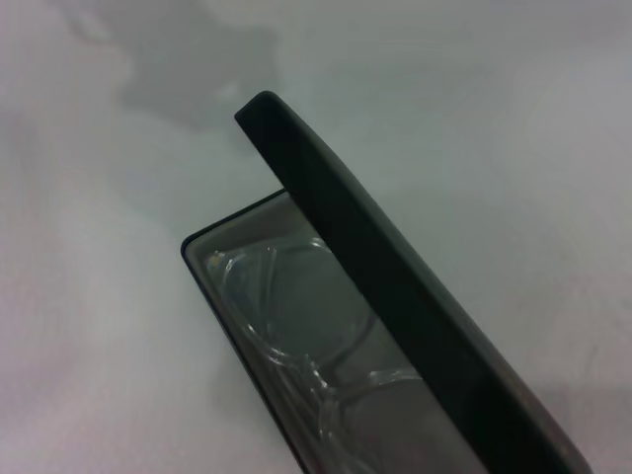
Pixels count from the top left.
**Question:** distance from the case seen at 395,297 to point 257,17?
**Answer:** approximately 22.4 cm

**Question:** How far is point 407,165 located from point 241,432?
**Answer:** approximately 13.8 cm

**Question:** Point 557,58 — depth?
**Answer:** approximately 30.8 cm

**Question:** closer one? point 596,295 / the case seen at 395,297
**Answer:** the case seen at 395,297

**Question:** How far into the scene is point 257,17, counting from the camera?
**Answer:** approximately 32.8 cm

